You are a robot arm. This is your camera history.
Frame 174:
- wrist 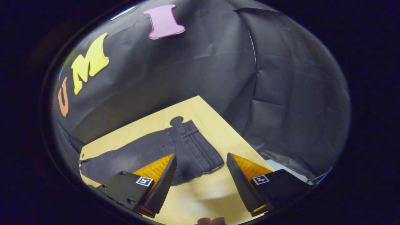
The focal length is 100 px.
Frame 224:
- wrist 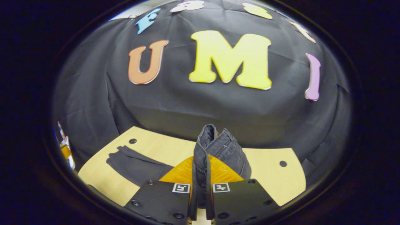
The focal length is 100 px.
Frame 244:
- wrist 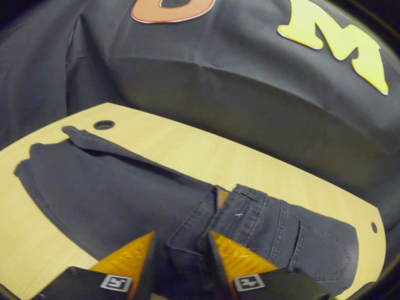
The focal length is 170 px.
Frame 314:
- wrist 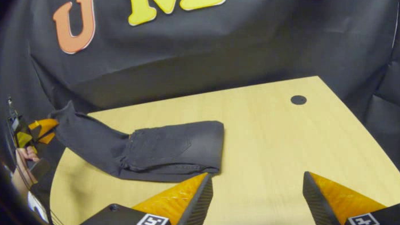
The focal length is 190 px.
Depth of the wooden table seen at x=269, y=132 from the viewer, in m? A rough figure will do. 0.48
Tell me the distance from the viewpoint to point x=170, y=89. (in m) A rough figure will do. 0.76
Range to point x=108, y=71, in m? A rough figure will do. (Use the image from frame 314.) 0.73
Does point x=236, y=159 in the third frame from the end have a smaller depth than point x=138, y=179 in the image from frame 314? Yes.
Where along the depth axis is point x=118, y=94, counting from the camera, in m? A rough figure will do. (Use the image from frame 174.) 0.32
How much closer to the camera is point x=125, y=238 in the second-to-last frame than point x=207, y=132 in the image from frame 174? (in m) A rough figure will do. 0.11
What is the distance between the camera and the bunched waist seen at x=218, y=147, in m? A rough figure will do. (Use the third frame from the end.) 0.17
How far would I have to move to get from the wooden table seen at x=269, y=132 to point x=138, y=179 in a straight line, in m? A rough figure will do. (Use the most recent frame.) 0.41
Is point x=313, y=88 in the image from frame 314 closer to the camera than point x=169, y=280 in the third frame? No.
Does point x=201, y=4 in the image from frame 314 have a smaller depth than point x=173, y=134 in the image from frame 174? No.
